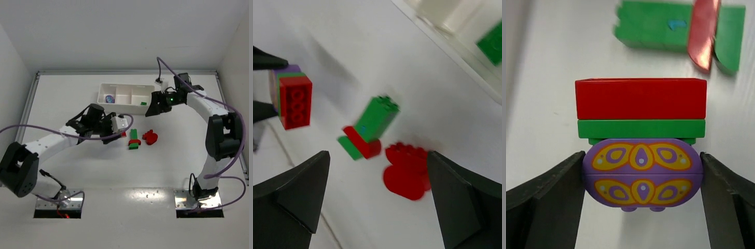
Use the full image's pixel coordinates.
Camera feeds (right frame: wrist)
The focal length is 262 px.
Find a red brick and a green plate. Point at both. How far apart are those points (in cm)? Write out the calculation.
Red brick: at (640, 98), depth ~ 12.5 cm
Green plate: at (641, 129), depth ~ 12.8 cm
Offset in the image plane ~ 1.4 cm
Depth offset = 12.8 - 12.5 = 0.3 cm
Distance = sqrt(offset in the image plane**2 + depth offset**2) = sqrt(1.4**2 + 0.3**2) = 1.4 cm
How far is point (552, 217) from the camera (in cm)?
9.6
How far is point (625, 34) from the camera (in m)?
0.209
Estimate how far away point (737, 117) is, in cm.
22.4
